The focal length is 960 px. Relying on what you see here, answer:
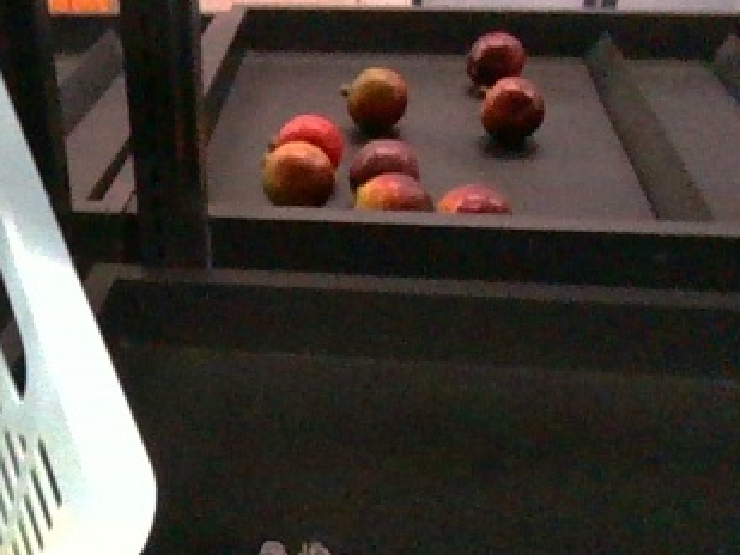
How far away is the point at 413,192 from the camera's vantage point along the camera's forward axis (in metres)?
0.991

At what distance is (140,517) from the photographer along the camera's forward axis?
0.228 meters

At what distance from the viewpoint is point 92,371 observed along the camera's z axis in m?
0.265

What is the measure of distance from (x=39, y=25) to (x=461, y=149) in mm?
510

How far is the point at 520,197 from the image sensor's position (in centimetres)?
103.6

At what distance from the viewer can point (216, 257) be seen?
88.4cm

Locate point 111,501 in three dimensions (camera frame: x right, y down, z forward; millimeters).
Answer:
(-64, 56, 228)

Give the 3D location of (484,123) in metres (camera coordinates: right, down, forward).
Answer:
(0.127, -0.175, 1.152)

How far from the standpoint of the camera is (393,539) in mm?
655

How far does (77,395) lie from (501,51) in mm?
1099

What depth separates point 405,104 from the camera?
119.0 centimetres

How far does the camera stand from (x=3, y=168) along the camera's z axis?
1.052 feet

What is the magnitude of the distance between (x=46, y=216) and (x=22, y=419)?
0.225 ft

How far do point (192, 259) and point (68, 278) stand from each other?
56.1 cm

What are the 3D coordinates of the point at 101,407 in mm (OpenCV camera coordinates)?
(-74, 36, 255)

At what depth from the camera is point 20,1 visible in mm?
746
